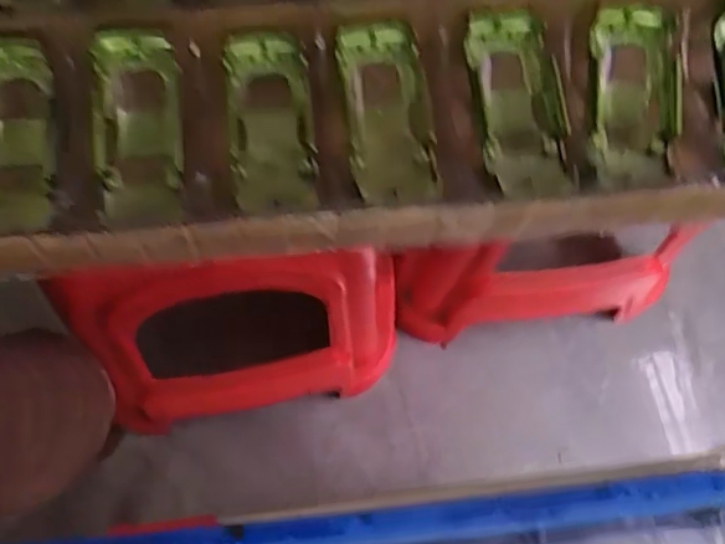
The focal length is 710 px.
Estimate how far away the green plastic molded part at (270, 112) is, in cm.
45.9
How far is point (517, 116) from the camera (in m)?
0.452
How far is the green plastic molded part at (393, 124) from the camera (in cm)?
46.7
